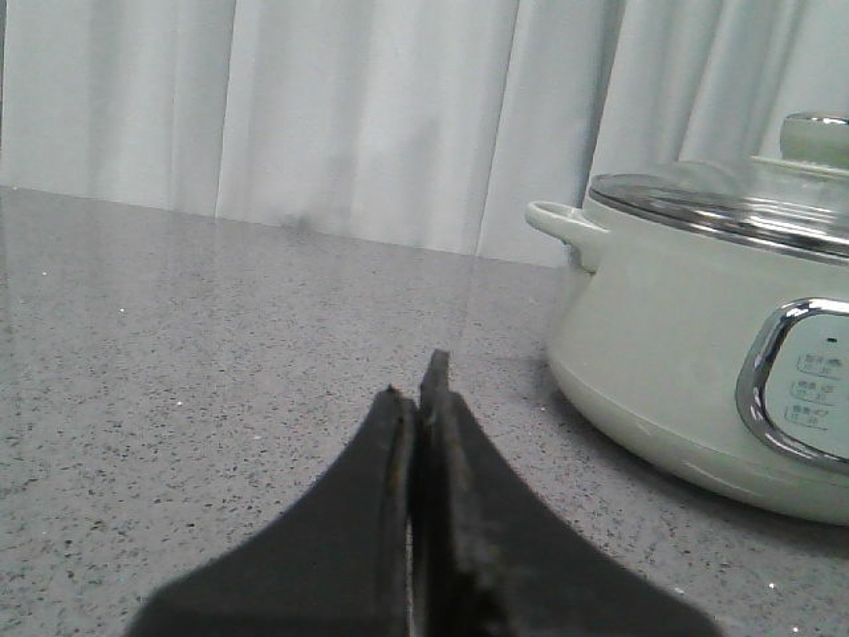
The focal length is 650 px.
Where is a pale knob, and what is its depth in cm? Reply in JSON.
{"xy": [812, 140], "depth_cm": 35.6}
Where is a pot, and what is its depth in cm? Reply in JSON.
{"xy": [662, 358], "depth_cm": 31.7}
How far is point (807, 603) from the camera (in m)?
0.261
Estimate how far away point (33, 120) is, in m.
0.752
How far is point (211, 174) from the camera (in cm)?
77.3
